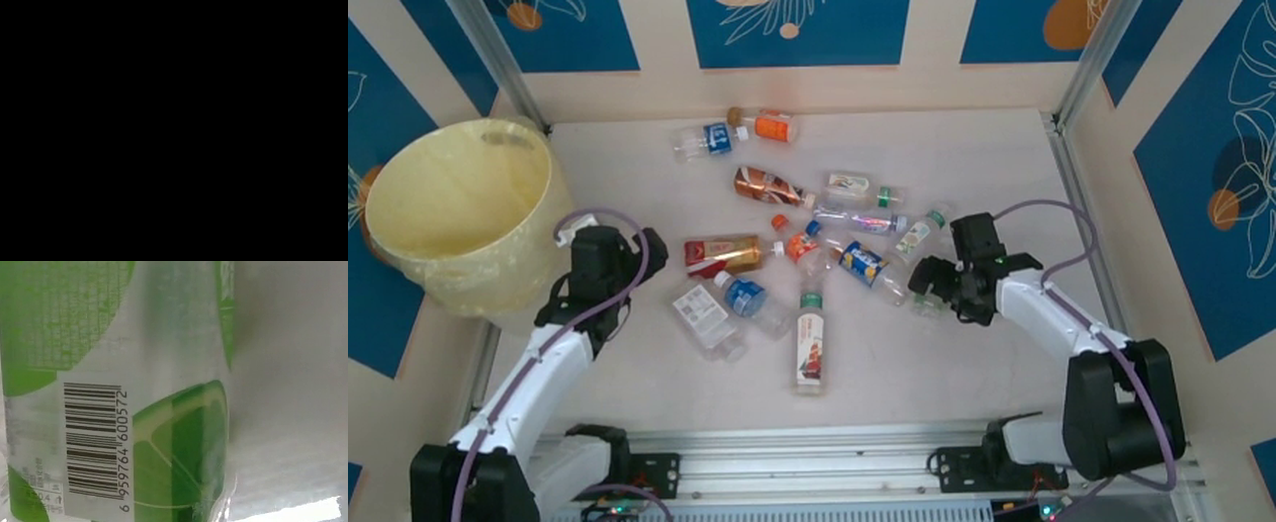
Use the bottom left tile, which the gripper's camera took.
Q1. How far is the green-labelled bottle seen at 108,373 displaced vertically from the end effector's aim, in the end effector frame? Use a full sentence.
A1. From the hand camera's perspective, the green-labelled bottle seen at 108,373 is offset from the gripper centerline by 33 mm up.

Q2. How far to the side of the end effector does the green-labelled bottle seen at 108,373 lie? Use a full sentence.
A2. The off-center distance of the green-labelled bottle seen at 108,373 from the gripper centerline is 13 mm left.

